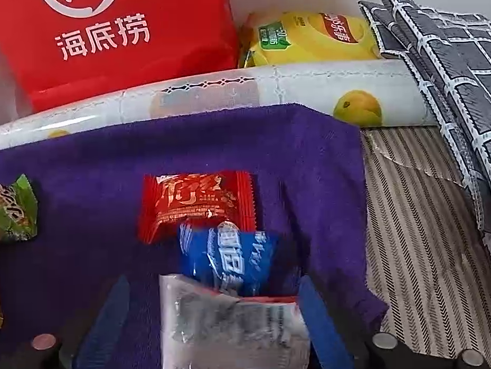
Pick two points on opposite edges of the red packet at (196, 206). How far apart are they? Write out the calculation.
Real size: about 7.0 cm
Edge pixels: (141, 210), (254, 202)
Size in pixels = sqrt((254 - 141)^2 + (210 - 202)^2) = 113 px
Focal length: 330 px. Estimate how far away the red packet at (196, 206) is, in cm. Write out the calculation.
Depth = focal length * real size / size in pixels = 330 * 7.0 / 113 = 20.4 cm
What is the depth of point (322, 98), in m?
0.22
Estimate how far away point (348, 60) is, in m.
0.24
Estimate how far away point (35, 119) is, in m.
0.26
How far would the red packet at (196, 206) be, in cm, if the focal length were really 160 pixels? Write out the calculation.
Depth = focal length * real size / size in pixels = 160 * 7.0 / 113 = 9.9 cm
